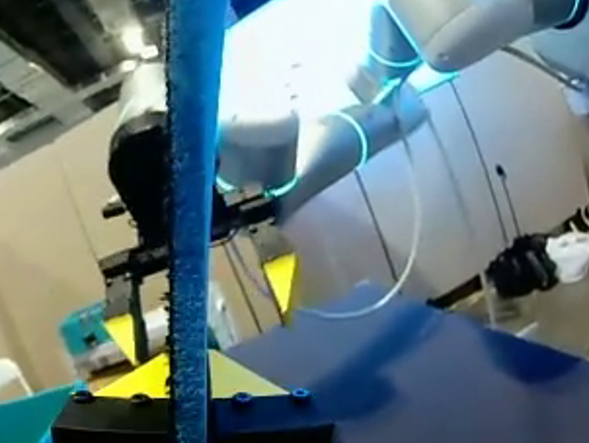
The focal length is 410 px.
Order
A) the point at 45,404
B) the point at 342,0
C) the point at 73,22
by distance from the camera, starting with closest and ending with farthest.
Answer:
the point at 45,404 → the point at 342,0 → the point at 73,22

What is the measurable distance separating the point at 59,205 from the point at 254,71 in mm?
1436

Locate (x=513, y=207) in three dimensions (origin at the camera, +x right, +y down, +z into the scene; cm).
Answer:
(140.2, -6.1, 234.6)

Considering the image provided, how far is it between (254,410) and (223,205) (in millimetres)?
220

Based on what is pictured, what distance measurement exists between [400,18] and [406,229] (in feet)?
6.453

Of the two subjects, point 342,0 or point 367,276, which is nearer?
point 342,0

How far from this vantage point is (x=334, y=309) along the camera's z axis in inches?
39.09

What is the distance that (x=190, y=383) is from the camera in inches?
2.67

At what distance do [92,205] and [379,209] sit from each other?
1.628m

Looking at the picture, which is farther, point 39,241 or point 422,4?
point 39,241

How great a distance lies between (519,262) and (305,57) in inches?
63.89

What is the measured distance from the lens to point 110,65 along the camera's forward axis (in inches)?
240.12

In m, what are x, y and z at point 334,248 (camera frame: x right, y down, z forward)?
(0.218, 0.146, 2.219)

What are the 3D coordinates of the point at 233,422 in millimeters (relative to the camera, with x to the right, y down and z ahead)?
(-10, 40, 75)

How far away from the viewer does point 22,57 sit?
4.696 metres

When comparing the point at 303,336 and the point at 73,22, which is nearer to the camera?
the point at 303,336

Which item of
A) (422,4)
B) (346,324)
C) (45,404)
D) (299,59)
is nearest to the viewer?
(422,4)

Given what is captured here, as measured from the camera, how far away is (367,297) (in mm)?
979

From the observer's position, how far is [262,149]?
1.405 feet

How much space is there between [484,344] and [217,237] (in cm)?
47.1

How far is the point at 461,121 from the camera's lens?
2.312 meters

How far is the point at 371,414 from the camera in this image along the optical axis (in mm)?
517

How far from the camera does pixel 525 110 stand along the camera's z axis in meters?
2.289
